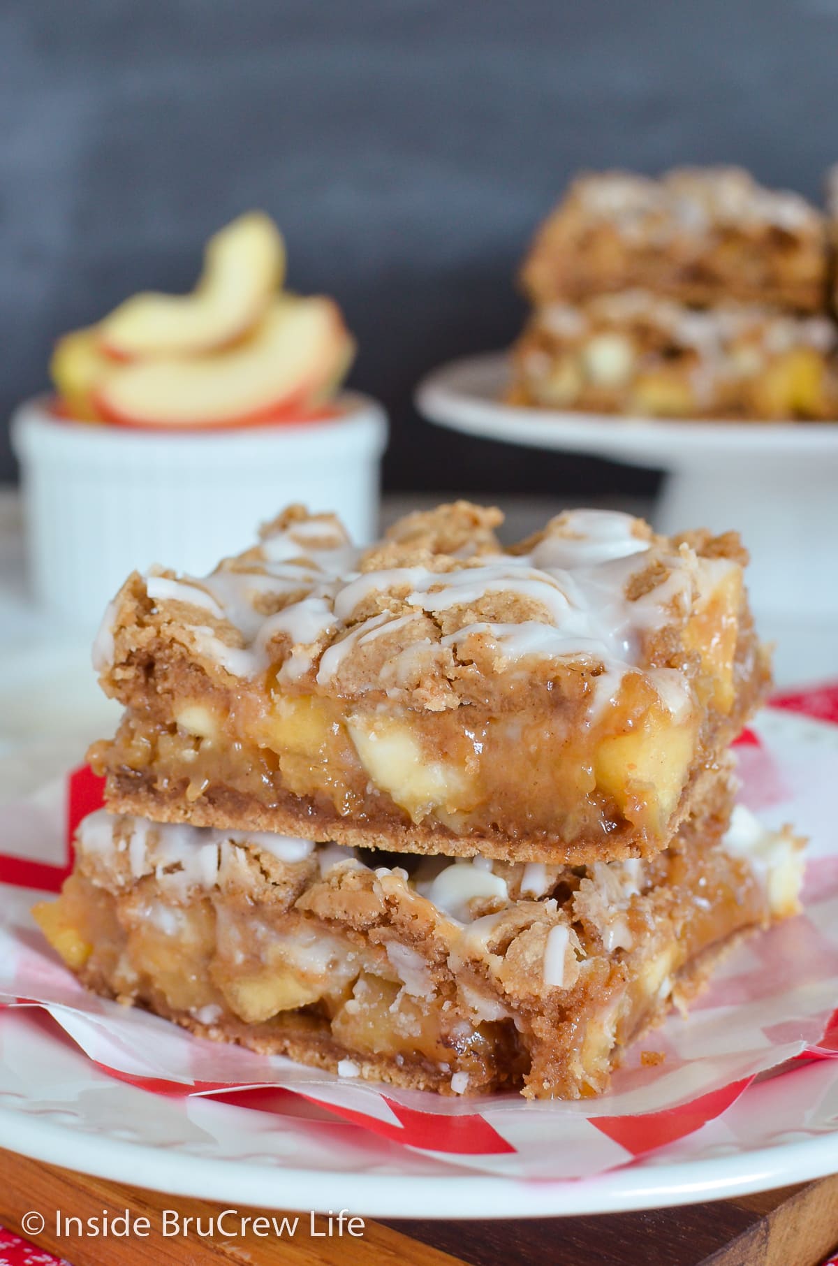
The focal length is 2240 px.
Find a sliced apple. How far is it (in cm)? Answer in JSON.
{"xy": [239, 375], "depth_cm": 50.2}
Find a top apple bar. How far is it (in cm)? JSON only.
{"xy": [436, 684], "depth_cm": 26.0}
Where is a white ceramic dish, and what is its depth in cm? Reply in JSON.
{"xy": [179, 494], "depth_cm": 50.5}
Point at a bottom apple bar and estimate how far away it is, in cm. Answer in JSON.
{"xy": [414, 947], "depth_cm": 26.3}
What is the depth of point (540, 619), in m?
0.27
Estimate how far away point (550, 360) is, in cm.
49.7
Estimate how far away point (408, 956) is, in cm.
26.5
